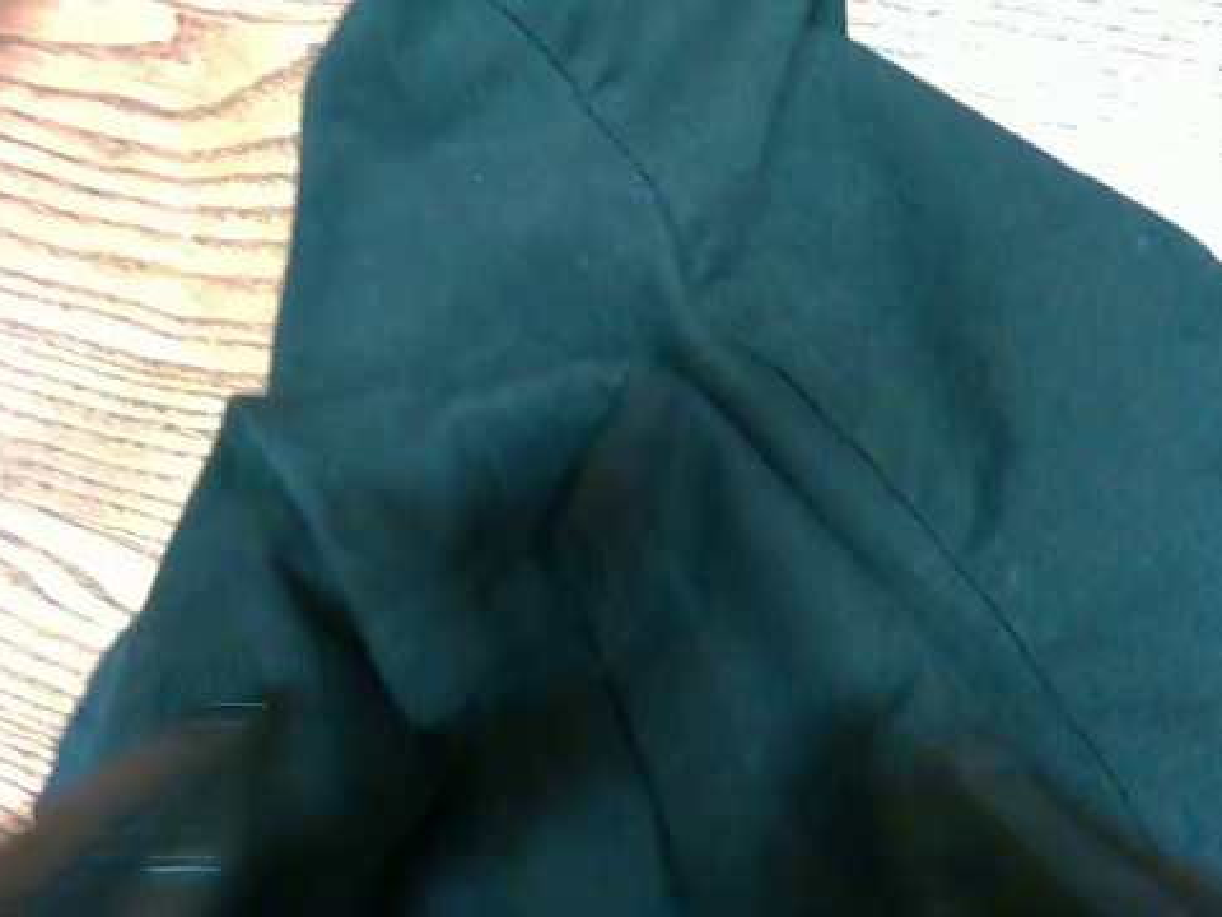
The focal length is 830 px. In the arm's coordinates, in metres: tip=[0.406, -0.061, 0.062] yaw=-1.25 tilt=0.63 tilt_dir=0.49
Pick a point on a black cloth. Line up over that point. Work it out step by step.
Black cloth: pixel (782, 449)
Going straight down, the gripper lands at: (624, 695)
Gap right in the picture ≈ 0.030 m
Gap up in the picture ≈ 0.045 m
Picture right, in the arm's axes = (cos(yaw), sin(yaw)) = (cos(-1.25), sin(-1.25)) = (0.315, -0.949)
Picture up, in the arm's axes = (-sin(yaw), cos(yaw)) = (0.949, 0.315)
Move = gap right * picture right + gap up * picture up = 0.030 * (0.315, -0.949) + 0.045 * (0.949, 0.315) = (0.052, -0.014) m
Target = tip + move = (0.406, -0.061) + (0.052, -0.014) = (0.458, -0.075) m
Distance to move = sqrt(0.052^2 + (-0.014)^2) = 0.054 m
Lined up to begin with (within 0.02 m)? 0.054 >= 0.02, so no
